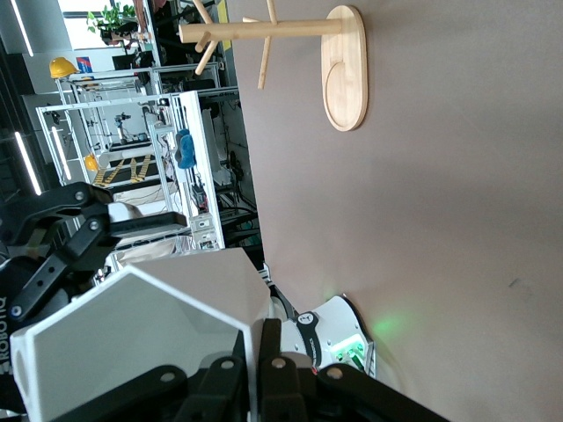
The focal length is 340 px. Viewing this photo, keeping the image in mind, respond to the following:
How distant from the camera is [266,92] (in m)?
1.05

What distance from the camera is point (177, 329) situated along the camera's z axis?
0.18 meters

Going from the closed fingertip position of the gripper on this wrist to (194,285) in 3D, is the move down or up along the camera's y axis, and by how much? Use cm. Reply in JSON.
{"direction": "up", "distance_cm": 2.8}

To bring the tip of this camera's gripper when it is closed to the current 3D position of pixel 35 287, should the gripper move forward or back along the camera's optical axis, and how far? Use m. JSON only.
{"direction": "forward", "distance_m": 0.054}

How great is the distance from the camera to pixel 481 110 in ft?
1.36

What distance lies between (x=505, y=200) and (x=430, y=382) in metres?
0.40

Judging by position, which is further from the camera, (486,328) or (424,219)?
(424,219)

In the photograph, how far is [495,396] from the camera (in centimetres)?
50.1

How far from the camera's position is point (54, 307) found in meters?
0.22

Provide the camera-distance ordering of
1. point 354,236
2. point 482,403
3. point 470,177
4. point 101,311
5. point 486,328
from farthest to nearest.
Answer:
point 354,236, point 482,403, point 486,328, point 470,177, point 101,311

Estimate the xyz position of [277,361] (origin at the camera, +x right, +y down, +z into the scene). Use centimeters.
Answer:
(-0.2, 5.2, 11.8)

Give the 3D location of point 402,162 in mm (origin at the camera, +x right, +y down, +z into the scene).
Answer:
(198, -84, 567)

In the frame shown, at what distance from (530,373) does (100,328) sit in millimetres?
518

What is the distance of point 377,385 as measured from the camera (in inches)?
4.05

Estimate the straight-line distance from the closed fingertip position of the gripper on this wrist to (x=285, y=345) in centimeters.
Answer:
72.0

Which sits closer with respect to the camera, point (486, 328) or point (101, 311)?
point (101, 311)

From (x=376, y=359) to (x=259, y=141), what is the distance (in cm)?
80.6

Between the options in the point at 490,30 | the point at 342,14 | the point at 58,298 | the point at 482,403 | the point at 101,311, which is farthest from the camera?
the point at 342,14

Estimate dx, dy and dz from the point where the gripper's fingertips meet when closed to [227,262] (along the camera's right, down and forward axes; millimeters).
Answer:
(-19, -33, 16)

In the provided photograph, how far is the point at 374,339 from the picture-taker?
0.80 metres

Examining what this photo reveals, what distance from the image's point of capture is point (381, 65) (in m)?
0.56

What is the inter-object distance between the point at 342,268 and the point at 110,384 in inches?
29.42

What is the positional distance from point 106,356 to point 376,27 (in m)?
0.58

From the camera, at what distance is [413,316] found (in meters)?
0.64

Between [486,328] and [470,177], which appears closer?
[470,177]

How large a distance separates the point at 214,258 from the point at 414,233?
47.9 centimetres

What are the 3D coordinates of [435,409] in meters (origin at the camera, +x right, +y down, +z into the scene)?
(0.289, 0.377, 0.644)
